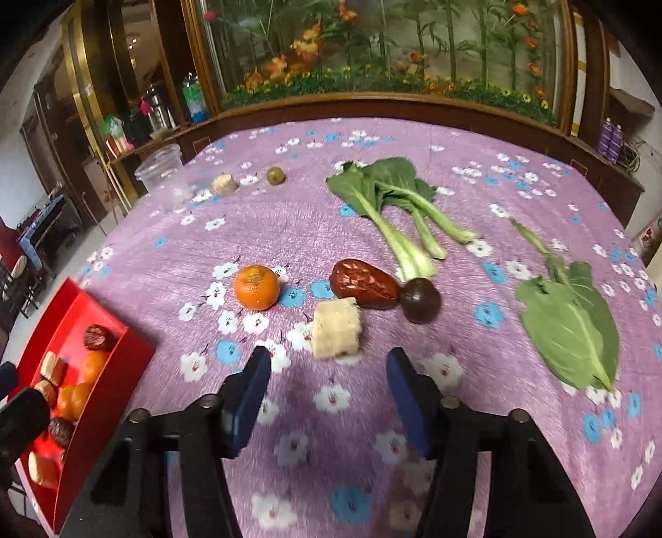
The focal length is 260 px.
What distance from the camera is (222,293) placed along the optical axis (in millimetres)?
197

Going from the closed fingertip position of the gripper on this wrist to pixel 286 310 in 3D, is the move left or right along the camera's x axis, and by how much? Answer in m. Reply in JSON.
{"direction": "left", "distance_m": 0.030}

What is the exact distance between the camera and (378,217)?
0.697 ft

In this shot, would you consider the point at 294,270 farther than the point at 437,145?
No

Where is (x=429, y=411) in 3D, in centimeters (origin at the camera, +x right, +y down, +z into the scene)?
(3.4, 4.2, 7.2)

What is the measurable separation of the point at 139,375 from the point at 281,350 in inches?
4.87

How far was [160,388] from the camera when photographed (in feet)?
0.481

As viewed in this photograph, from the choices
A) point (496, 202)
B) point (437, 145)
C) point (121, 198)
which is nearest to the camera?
point (496, 202)

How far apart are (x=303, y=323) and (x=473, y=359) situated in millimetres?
115

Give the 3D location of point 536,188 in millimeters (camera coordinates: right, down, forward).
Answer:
(307, -143, 258)

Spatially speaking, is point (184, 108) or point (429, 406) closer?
point (429, 406)

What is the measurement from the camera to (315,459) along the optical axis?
0.113 meters

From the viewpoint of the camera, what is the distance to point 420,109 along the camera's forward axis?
0.839m

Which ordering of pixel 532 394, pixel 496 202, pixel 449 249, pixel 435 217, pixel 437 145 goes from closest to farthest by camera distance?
pixel 532 394 < pixel 449 249 < pixel 435 217 < pixel 496 202 < pixel 437 145

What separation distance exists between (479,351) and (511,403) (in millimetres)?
42

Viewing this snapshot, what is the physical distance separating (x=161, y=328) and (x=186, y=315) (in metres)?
0.029

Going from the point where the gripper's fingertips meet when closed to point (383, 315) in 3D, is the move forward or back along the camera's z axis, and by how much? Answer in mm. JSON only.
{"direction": "forward", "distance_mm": 36}

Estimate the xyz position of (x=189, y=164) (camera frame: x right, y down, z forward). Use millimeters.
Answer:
(-290, -254, 433)

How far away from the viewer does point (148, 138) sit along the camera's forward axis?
111.3 cm

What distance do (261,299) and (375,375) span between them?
90mm

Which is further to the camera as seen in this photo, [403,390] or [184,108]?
[184,108]

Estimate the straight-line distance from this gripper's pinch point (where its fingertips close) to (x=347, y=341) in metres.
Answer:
0.013

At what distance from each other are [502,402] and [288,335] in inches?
5.74

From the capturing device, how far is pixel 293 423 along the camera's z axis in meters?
0.128

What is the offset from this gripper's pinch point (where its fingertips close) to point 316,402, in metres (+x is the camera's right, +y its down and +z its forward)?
(-0.007, 0.030, 0.006)

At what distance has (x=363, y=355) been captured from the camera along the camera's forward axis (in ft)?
0.491

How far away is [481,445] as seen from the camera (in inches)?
2.38
